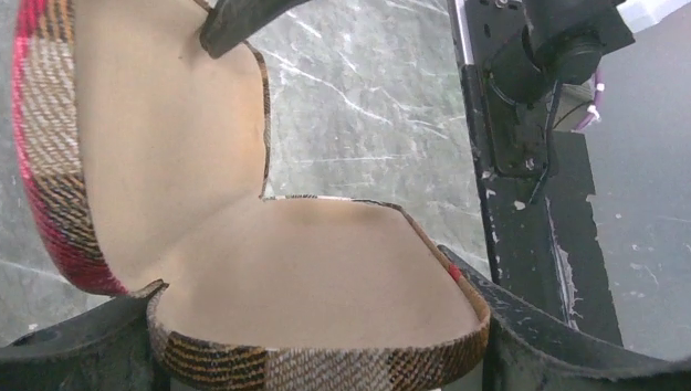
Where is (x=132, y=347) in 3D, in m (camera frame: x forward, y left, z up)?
(0.079, 0.035, -0.025)

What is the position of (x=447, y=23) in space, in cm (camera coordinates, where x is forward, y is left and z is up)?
(48.7, -10.5, 17.6)

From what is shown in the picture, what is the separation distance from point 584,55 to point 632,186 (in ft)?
0.64

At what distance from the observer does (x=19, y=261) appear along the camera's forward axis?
32.4 cm

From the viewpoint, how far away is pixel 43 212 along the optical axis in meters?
0.08

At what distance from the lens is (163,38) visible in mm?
107

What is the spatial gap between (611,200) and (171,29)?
47.4cm

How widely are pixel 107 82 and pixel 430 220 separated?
350mm

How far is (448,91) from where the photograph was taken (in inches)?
18.13

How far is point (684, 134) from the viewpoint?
1.733ft

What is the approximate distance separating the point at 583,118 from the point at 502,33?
0.12 metres

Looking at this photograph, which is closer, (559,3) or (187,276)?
(187,276)

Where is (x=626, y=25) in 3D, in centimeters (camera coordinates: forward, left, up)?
(33.8, -20.3, 12.2)

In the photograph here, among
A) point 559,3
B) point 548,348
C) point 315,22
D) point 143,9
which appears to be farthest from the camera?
point 315,22

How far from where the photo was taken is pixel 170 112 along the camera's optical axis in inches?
4.35

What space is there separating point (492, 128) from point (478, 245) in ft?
0.37

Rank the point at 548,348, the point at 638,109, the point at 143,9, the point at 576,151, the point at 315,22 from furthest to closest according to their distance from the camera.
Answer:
the point at 638,109, the point at 576,151, the point at 315,22, the point at 143,9, the point at 548,348

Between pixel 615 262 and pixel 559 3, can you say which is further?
pixel 615 262

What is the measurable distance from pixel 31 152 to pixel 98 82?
0.02 metres

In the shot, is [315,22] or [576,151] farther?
[576,151]

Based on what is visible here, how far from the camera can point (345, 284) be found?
0.329 ft

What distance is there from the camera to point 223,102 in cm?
14.1

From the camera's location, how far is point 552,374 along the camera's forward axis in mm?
60
